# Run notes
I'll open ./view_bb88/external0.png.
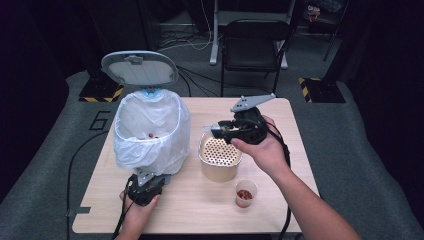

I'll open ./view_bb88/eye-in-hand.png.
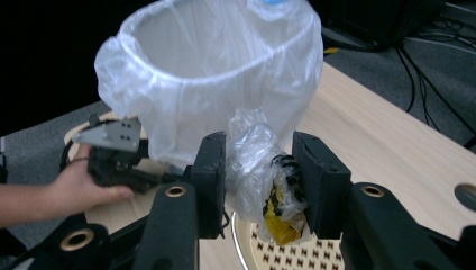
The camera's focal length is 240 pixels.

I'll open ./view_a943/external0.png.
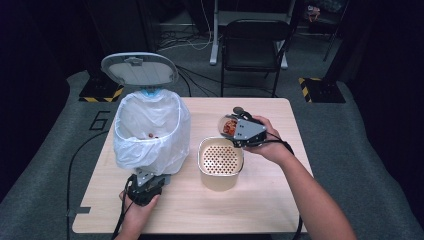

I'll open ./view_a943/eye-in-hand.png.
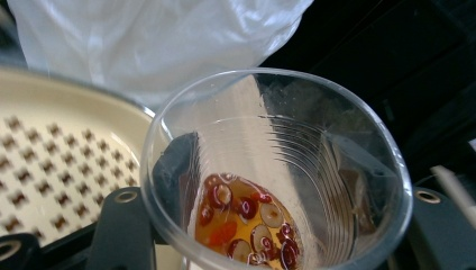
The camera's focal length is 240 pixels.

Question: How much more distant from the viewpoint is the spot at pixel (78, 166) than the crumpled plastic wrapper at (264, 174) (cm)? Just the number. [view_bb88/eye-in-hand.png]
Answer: 24

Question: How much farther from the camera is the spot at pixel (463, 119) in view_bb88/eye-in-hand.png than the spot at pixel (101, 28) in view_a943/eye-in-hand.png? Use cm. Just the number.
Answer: 109

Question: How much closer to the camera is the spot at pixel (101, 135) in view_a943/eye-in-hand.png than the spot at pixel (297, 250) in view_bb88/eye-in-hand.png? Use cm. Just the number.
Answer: 8

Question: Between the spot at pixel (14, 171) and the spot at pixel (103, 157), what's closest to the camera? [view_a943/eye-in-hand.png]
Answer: spot at pixel (14, 171)

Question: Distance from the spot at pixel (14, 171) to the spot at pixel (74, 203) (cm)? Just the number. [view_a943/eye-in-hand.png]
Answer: 3

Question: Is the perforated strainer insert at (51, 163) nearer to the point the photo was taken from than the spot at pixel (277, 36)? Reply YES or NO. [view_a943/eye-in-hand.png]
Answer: YES

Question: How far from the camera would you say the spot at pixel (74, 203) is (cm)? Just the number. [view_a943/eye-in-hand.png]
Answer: 14

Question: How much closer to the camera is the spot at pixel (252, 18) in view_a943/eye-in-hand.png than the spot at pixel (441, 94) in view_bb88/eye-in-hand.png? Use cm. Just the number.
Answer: 121

